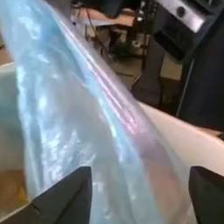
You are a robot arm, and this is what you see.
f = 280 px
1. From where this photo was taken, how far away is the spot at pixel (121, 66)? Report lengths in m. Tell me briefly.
From where the picture was taken, the spot at pixel (121, 66) is about 3.421 meters away.
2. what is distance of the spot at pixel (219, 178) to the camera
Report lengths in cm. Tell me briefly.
The range from the camera to the spot at pixel (219, 178) is 9.0 centimeters.
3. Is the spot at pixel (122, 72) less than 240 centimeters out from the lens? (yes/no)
No.
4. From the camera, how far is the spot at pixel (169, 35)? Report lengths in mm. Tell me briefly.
The spot at pixel (169, 35) sits 184 millimeters from the camera.
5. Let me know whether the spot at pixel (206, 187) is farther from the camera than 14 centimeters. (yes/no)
No.
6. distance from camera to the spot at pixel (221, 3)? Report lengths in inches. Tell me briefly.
The spot at pixel (221, 3) appears at a camera distance of 6.1 inches.
